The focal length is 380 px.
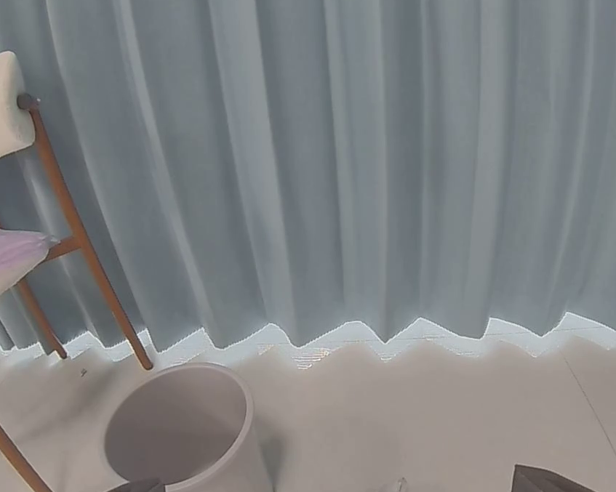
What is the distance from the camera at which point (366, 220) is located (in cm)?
78.4

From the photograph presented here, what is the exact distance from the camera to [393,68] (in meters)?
0.638

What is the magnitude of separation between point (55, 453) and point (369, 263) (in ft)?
2.670

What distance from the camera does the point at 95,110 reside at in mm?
724

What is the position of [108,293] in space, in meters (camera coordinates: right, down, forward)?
(-0.475, 0.102, 0.840)

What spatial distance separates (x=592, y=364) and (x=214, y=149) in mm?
971

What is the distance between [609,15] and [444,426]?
2.771ft

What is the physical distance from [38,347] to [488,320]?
1337mm

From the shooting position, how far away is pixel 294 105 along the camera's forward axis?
705mm

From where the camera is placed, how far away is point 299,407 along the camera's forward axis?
29.69 inches

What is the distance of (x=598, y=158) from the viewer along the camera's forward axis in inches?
24.79

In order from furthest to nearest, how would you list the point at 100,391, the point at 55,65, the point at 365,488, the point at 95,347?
the point at 95,347 > the point at 100,391 > the point at 55,65 > the point at 365,488

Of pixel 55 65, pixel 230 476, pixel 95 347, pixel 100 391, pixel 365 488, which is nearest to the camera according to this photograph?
pixel 230 476

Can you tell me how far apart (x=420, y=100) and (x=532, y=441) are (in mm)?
673

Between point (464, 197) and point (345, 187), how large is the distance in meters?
0.242

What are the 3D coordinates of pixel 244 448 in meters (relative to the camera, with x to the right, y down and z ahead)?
(-0.088, 0.262, 0.451)

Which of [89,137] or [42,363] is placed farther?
[42,363]

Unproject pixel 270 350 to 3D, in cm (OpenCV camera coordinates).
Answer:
(-9.8, 26.4, 93.9)

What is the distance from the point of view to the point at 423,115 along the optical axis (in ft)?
2.221

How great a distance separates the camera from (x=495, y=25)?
0.564 m

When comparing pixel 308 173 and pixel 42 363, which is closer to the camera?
pixel 308 173

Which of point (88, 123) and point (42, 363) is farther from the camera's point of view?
point (42, 363)

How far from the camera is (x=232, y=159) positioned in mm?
802
